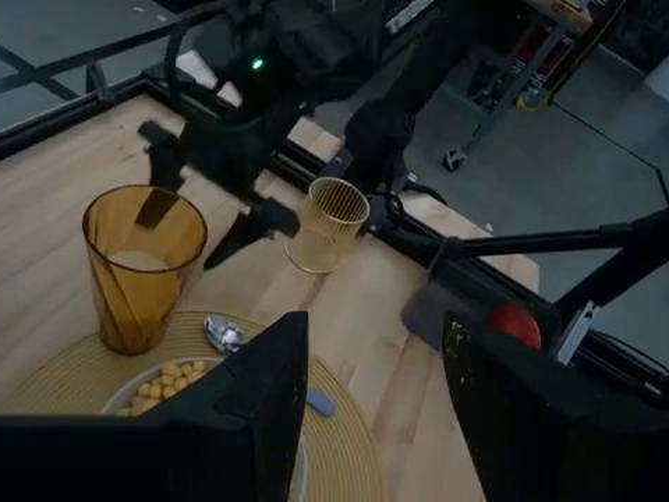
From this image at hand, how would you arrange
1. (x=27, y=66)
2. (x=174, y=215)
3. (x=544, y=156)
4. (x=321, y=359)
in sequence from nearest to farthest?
(x=174, y=215) → (x=321, y=359) → (x=27, y=66) → (x=544, y=156)

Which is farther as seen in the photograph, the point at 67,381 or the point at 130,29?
the point at 130,29

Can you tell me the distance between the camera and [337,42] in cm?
42.0

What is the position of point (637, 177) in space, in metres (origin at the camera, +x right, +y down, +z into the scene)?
(2.582, -0.623, 3.787)

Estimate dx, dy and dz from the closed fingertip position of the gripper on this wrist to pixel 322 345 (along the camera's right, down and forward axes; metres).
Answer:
(-0.026, 0.092, 0.430)

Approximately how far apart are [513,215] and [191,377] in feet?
8.144

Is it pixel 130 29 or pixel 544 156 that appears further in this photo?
pixel 544 156

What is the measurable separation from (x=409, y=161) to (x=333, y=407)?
2.179 metres

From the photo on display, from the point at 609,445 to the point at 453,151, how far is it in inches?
108.92

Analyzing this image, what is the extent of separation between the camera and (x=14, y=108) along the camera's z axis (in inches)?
67.94

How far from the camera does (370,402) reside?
0.515 meters

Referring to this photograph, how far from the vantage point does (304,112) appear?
447mm

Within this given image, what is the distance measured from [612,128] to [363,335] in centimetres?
454.5

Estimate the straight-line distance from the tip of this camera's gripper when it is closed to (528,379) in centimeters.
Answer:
4.4

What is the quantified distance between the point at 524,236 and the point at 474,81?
2.778 m

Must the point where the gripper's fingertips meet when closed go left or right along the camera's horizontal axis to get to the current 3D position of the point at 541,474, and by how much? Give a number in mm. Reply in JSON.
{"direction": "right", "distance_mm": 19}

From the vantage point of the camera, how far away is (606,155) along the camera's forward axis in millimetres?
3823

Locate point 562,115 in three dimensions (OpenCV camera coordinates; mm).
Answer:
(2064, -1231, 4051)

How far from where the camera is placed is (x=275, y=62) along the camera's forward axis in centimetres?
38.8

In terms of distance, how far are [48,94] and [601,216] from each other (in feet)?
10.531

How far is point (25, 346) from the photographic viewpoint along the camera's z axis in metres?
0.410

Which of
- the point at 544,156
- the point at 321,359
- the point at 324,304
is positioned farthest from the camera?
the point at 544,156

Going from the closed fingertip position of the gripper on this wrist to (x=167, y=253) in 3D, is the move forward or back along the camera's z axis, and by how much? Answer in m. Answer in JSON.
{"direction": "forward", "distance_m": 0.289}

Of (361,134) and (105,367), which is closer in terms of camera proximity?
(105,367)

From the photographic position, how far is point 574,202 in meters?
2.976

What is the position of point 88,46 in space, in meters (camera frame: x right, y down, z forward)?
(-1.168, -0.969, 2.146)

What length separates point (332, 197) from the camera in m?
0.593
